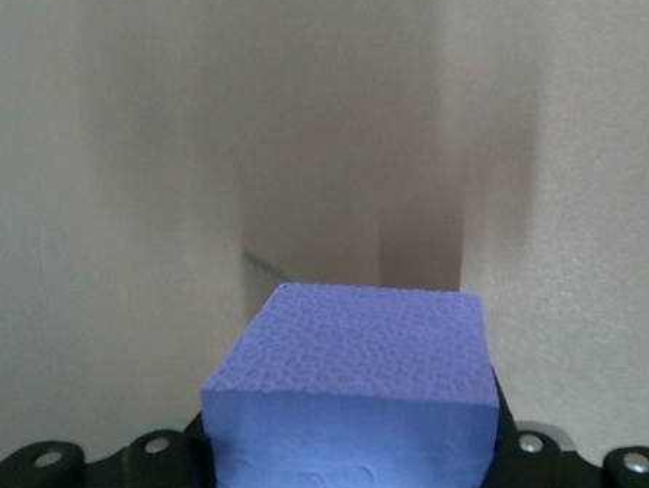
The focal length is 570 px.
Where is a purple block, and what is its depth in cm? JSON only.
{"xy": [352, 405], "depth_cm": 11.0}
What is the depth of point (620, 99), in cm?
17.3
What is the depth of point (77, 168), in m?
0.192
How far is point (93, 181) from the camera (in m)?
0.193
